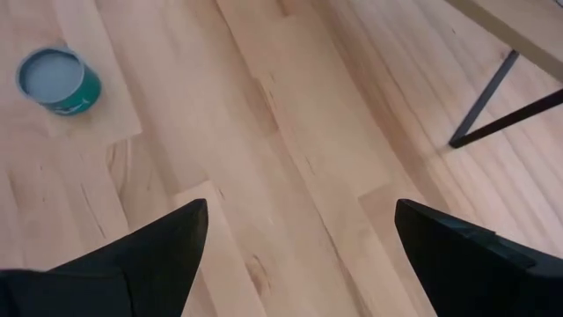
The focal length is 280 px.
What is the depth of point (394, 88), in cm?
35.2
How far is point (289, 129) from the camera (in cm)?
32.6
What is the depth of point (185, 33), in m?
0.348
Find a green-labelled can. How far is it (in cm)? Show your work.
Location: (59, 83)
Endpoints: (37, 102), (80, 59)
Size in the image = √((80 - 37)² + (102 - 59)²) = 61 px
True size ≈ 6.1 cm
Distance from the camera = focal length · true size / size in the image = 280 · 6.1 / 61 = 28.0 cm
